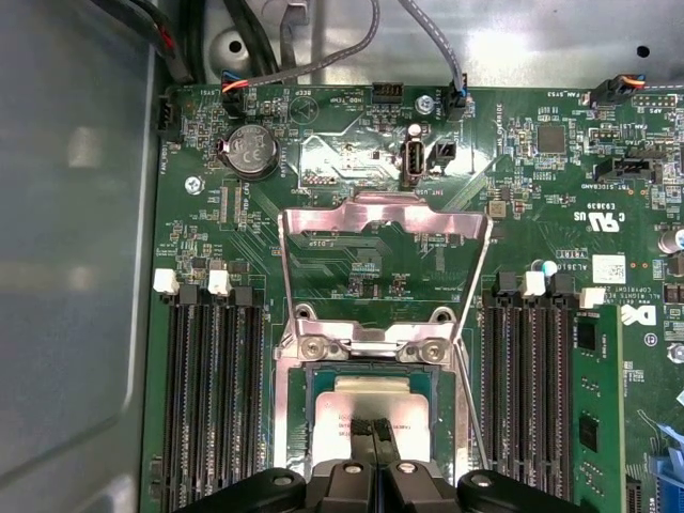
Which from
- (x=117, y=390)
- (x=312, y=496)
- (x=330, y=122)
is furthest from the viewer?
(x=330, y=122)

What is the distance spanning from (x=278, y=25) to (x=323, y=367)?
0.156 metres

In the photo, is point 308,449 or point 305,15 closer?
point 308,449

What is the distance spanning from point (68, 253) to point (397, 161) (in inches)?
4.77

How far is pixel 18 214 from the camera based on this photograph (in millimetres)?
107

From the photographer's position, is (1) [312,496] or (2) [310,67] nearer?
(1) [312,496]

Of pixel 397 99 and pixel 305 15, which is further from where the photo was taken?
pixel 305 15

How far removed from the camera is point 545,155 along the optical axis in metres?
0.172

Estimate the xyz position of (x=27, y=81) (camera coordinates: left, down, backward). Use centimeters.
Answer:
(8.1, -4.7, -10.8)

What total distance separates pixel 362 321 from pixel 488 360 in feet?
0.168

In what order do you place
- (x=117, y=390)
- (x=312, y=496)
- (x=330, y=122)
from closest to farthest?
1. (x=312, y=496)
2. (x=117, y=390)
3. (x=330, y=122)

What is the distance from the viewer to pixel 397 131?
175mm

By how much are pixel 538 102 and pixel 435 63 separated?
0.048 m

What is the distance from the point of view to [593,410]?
0.478 feet

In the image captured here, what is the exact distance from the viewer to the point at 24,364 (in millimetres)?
109

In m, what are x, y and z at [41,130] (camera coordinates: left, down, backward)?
(0.081, -0.036, -0.113)

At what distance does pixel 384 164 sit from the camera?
0.569 feet

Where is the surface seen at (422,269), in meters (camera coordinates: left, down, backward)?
(-0.033, 0.003, -0.170)

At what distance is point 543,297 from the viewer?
0.515ft

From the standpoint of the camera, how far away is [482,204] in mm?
171

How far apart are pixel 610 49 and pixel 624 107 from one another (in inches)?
1.41

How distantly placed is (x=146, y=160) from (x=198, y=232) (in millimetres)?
35

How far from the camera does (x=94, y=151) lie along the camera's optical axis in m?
0.137
